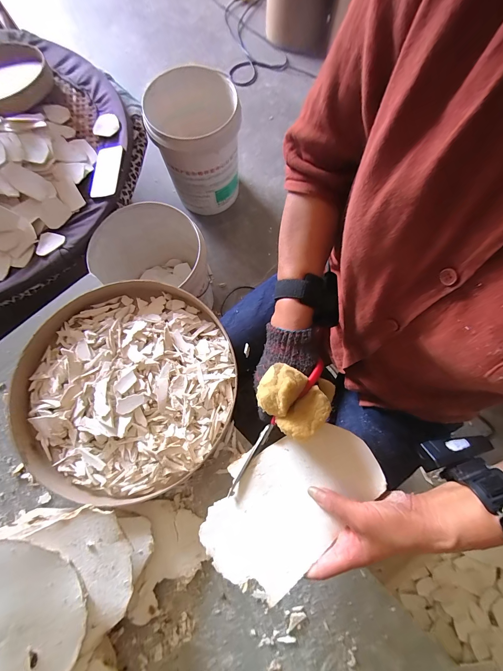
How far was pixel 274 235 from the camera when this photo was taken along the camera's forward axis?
1.07 metres

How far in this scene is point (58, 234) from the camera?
677mm

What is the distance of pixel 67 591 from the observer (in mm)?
295

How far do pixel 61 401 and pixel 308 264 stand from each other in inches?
15.00

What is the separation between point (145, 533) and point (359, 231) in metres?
0.41

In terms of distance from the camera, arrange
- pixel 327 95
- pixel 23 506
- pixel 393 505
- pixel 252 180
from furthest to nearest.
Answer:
pixel 252 180, pixel 23 506, pixel 393 505, pixel 327 95

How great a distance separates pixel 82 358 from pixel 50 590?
26.4 centimetres

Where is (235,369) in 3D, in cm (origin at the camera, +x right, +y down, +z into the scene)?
(-2.3, 4.9, 40.2)

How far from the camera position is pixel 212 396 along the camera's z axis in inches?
14.99

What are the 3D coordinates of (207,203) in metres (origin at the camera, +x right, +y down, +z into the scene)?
(-0.161, -0.479, 0.997)

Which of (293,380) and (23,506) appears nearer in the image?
(293,380)

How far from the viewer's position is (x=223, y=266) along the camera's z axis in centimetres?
103.0

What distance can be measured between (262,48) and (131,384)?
4.842ft

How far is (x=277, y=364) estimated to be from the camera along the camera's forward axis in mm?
304

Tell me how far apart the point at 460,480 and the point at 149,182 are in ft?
3.83

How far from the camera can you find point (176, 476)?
374 mm

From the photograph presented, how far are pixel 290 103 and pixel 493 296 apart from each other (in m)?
1.30

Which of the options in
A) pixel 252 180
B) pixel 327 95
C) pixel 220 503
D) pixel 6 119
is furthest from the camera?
pixel 252 180

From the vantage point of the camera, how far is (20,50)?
0.72 metres

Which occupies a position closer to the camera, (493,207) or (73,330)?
(493,207)

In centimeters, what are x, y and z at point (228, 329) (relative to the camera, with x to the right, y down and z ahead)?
(-3.9, -1.0, 47.1)

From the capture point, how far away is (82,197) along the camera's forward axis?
2.323 feet

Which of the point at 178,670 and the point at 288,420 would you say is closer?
the point at 288,420
